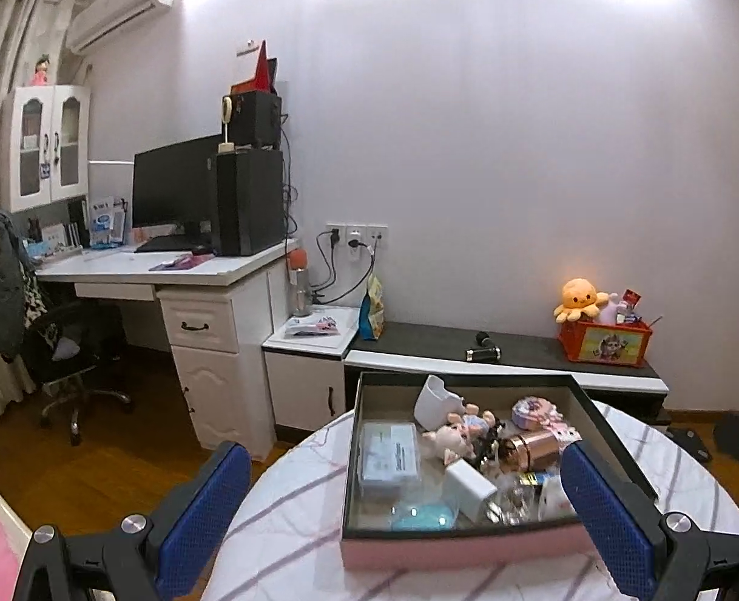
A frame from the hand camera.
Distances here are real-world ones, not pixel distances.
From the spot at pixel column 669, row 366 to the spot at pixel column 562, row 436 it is 1.51 m.
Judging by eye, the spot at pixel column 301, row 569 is 0.24 m from the camera.
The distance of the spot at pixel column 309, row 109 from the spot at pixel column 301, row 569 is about 1.50 m.
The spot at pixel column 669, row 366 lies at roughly 1.30 m from the camera.
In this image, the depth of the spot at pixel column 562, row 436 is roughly 0.36 m.
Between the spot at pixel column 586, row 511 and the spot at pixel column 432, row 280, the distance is 1.41 m.
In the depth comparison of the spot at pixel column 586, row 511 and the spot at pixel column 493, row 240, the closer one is the spot at pixel column 586, row 511.
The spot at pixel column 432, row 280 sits 1.46 m from the camera.
